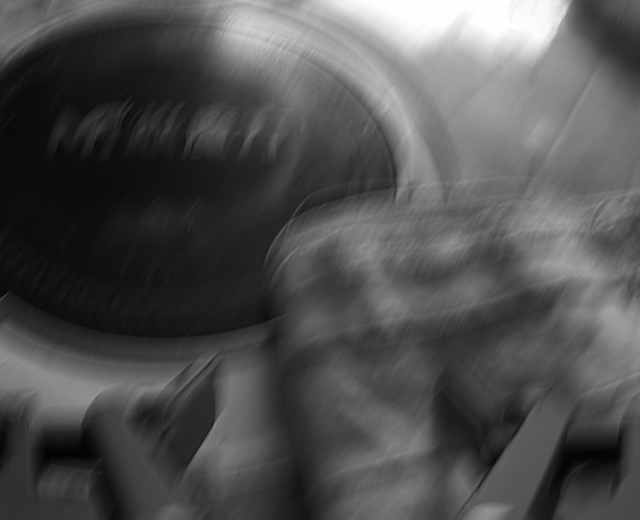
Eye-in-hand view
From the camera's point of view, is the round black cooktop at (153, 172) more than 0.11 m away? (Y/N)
Y.
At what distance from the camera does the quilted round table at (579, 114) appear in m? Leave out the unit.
0.320
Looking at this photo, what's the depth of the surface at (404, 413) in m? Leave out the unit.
0.153
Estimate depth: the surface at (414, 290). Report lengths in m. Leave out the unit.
0.173
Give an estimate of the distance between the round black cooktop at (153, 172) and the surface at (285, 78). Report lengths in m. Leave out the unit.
0.098
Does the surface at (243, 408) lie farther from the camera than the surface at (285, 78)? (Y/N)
N.
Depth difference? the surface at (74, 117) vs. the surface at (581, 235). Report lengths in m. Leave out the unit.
0.037
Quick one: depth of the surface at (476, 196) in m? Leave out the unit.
0.198
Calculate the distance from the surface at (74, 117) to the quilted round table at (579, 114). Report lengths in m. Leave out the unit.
0.308
